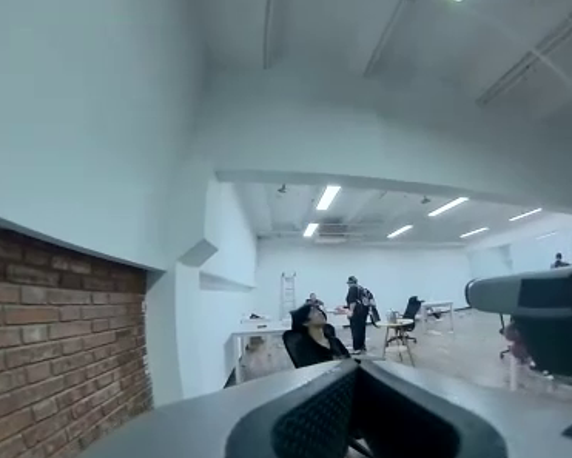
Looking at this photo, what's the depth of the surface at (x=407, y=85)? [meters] Estimated at 2.014 m.
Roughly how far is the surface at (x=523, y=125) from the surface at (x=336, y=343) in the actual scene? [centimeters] That's roughly 382.8 cm.
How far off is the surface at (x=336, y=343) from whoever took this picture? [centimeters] The depth is 164.5 cm.
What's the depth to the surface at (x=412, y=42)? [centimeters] Looks like 165.4 cm.
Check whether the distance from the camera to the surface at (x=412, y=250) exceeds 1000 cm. no
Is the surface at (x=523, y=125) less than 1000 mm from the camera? no
